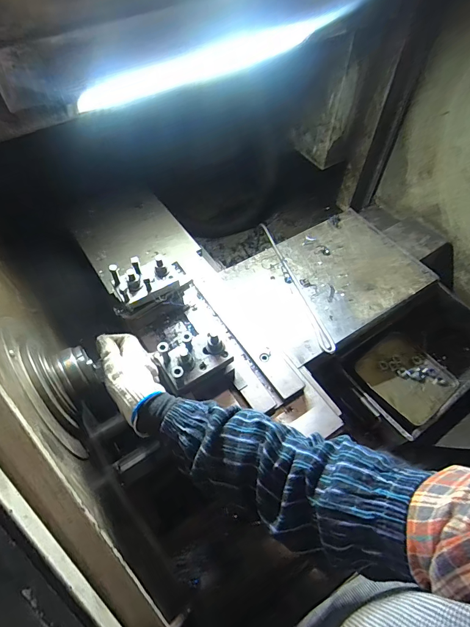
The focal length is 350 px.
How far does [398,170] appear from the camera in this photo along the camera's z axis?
104.3cm

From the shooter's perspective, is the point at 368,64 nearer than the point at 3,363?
No

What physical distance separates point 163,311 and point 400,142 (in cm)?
82.7

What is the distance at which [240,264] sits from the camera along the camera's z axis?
83.3 cm

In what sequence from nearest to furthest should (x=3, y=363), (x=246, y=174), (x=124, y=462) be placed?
(x=3, y=363) → (x=124, y=462) → (x=246, y=174)

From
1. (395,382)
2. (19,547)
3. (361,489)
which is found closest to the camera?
(19,547)

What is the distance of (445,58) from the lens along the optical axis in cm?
80.6

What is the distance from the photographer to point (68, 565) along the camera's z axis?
0.765 feet

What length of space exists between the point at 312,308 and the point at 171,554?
58.7cm

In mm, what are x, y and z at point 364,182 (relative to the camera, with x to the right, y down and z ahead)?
(396, -398, 1103)

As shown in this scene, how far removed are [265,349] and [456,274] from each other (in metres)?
0.710

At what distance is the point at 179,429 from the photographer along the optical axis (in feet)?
1.334

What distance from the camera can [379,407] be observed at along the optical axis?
75.4cm

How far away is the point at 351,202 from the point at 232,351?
2.481 feet

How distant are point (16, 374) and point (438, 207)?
102.6 cm

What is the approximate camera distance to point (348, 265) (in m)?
0.844

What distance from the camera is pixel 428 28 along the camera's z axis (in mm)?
749

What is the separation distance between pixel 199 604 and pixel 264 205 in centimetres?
107.6

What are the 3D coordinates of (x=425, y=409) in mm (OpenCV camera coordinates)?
(411, 209, 764)

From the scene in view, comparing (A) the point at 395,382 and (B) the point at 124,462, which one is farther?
(A) the point at 395,382

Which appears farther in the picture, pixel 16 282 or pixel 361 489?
pixel 16 282

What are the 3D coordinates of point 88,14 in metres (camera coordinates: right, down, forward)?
(-0.183, -0.370, 0.452)

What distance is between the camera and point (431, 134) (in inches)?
35.49
